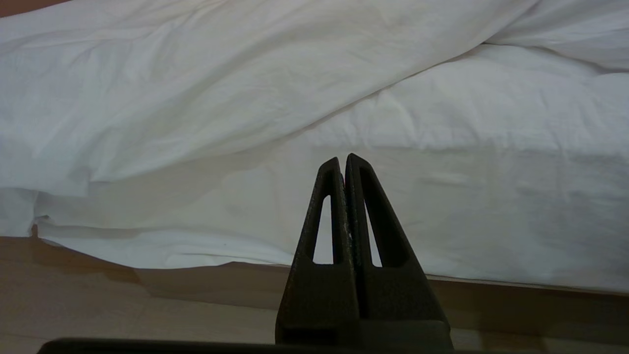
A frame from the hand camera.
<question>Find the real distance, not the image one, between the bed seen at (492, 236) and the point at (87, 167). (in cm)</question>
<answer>51.7 centimeters.</answer>
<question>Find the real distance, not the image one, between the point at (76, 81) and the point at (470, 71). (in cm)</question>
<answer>49.4 centimeters.</answer>
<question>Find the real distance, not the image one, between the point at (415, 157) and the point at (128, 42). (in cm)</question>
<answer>38.2 centimeters.</answer>
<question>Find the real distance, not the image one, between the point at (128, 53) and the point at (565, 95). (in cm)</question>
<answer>53.8 centimeters.</answer>
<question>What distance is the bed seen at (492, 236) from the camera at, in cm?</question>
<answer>42.9 centimeters.</answer>
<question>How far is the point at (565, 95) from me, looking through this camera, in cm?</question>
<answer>39.5 centimeters.</answer>
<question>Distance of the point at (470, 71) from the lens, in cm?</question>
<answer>43.0 centimeters.</answer>
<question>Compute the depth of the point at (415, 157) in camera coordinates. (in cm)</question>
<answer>39.6 centimeters.</answer>
